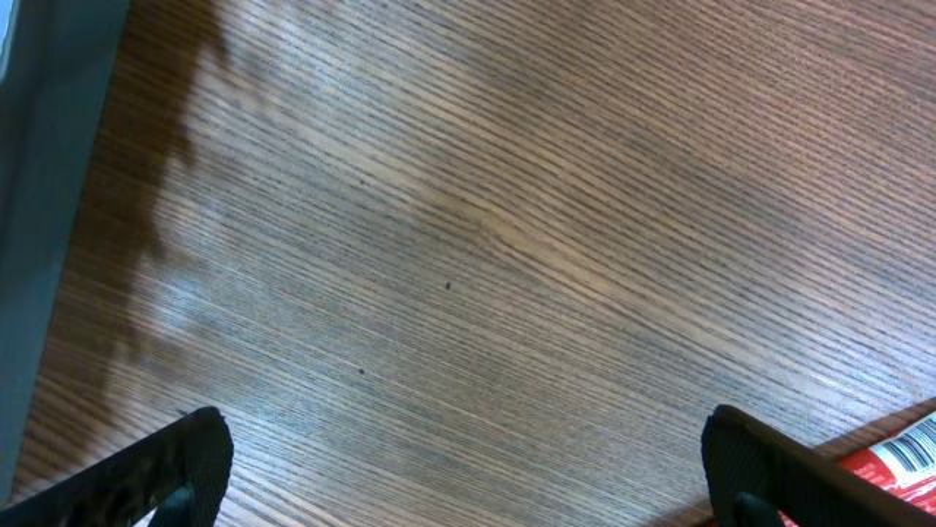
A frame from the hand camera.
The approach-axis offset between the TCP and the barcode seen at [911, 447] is 0.044 metres.
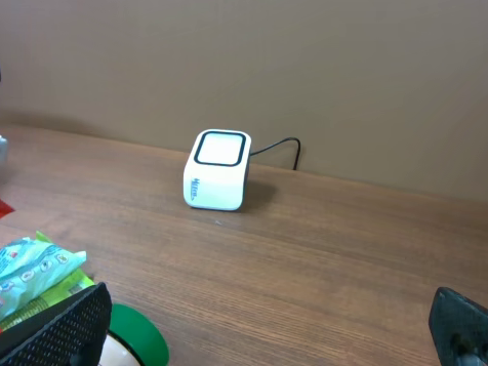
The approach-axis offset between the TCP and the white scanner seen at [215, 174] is 0.368 metres.
